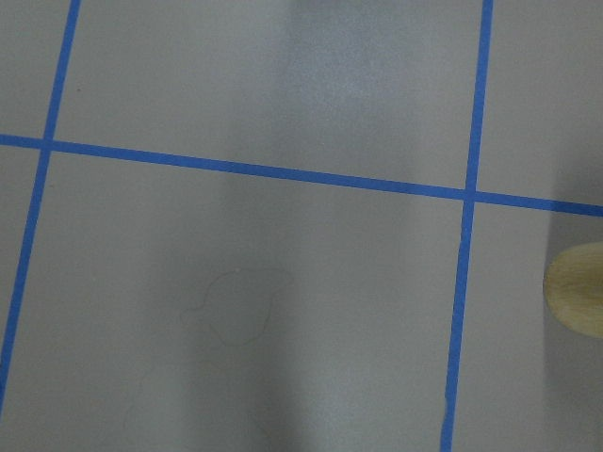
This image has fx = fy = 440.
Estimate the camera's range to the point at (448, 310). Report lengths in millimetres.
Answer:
391 millimeters
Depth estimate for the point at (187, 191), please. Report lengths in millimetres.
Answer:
407 millimeters
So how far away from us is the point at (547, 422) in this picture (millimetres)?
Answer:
380 millimeters
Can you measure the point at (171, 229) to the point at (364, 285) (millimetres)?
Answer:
185 millimeters
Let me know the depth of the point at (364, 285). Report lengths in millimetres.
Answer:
395 millimeters
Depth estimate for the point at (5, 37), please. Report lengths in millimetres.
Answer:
426 millimeters
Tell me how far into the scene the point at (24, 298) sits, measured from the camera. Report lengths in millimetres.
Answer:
401 millimeters
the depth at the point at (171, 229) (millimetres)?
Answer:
404 millimeters
